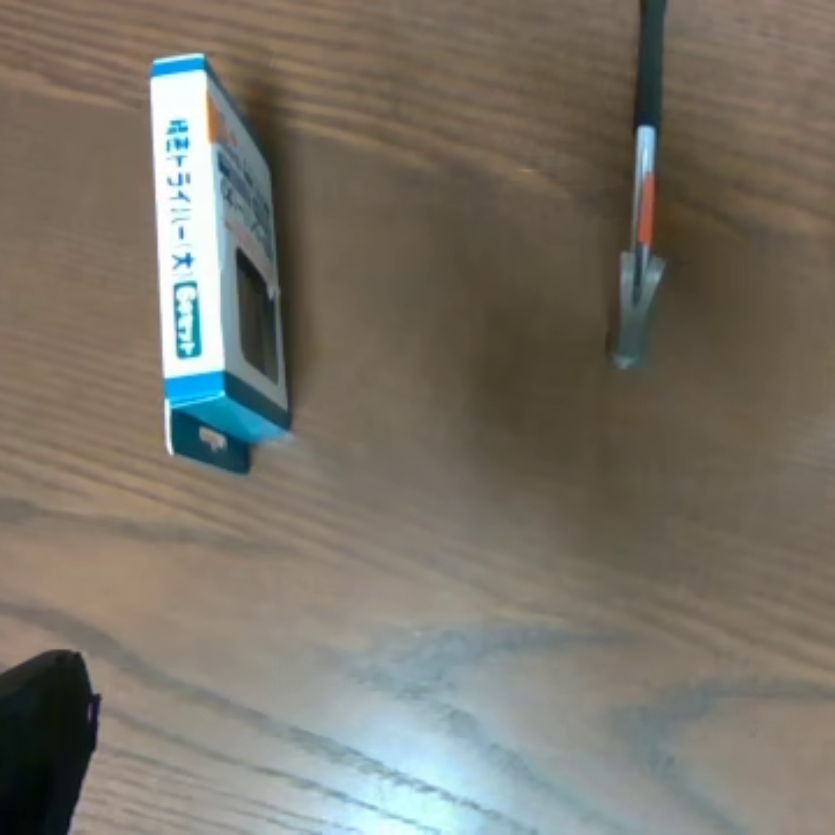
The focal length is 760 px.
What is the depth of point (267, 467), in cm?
32.2
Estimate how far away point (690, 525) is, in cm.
31.2
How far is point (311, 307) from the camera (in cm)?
33.6
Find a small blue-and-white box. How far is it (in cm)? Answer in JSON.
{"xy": [219, 256], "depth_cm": 26.2}
